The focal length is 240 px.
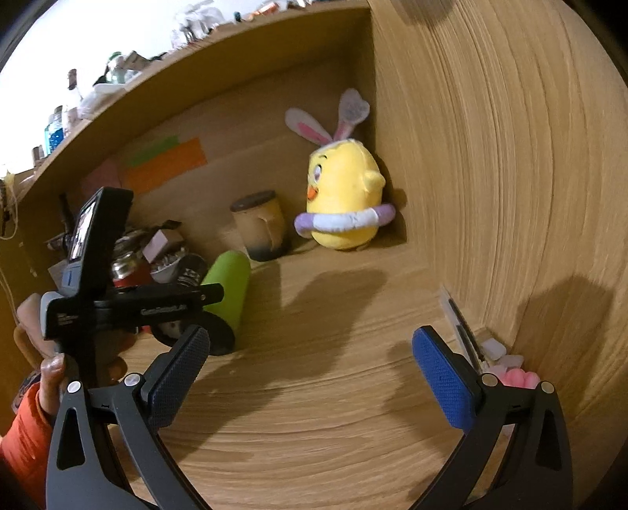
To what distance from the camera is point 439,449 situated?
108mm

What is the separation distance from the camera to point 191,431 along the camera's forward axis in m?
0.161

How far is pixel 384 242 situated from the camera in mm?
400

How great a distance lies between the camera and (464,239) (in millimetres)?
200

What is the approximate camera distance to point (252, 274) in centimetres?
42.2

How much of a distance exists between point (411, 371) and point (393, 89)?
30.9cm

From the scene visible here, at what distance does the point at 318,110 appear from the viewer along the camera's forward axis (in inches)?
16.04

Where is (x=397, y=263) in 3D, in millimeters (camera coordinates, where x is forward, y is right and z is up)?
(332, 126, -5)

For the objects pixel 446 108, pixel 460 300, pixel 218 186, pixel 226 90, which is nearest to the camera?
pixel 446 108

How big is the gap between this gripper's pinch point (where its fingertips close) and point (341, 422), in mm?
94

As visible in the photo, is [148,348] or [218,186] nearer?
[148,348]

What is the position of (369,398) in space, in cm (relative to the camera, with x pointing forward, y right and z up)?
(16.7, 4.8, -11.0)

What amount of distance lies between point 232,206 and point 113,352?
1.154 feet

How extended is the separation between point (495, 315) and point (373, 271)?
0.618 feet

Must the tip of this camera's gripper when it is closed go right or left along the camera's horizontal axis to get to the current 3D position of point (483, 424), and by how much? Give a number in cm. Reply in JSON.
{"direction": "right", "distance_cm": 4.8}

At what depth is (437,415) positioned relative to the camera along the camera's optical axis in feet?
0.436

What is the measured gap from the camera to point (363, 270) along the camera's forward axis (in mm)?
343

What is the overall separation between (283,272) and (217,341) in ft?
0.585

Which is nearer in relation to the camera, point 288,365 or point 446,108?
point 446,108

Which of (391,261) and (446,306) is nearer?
(446,306)

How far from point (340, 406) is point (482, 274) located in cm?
16.9

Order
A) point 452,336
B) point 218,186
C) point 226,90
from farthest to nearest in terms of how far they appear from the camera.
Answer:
1. point 218,186
2. point 226,90
3. point 452,336

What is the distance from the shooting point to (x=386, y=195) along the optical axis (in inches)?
15.83

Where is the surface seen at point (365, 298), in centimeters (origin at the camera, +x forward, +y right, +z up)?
(28.6, 6.8, -4.6)

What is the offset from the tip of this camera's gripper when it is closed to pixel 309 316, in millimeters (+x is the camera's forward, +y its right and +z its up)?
(153, -2, -30)

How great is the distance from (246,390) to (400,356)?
5.80 inches

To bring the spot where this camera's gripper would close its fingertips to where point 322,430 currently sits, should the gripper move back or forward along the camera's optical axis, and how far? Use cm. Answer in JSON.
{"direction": "forward", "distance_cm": 2.2}
